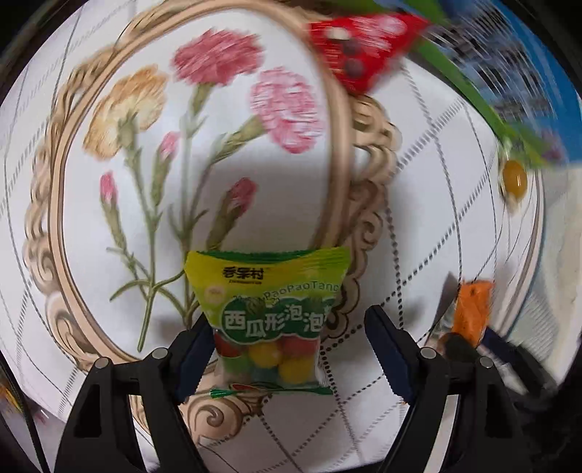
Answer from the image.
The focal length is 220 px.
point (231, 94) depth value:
7 cm
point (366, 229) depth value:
9 cm
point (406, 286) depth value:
10 cm
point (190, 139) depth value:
7 cm
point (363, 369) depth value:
10 cm
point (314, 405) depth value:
10 cm
